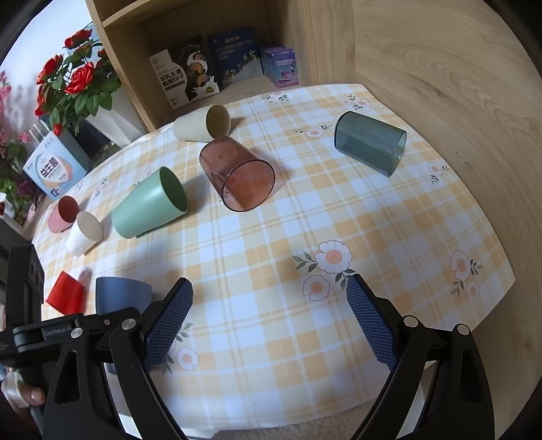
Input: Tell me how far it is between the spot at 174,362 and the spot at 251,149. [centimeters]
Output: 32.4cm
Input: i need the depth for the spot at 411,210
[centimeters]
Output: 22.0cm
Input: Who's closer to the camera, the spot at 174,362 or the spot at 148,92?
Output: The spot at 174,362
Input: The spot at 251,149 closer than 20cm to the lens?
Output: Nope
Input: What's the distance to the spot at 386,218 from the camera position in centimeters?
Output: 22.1cm
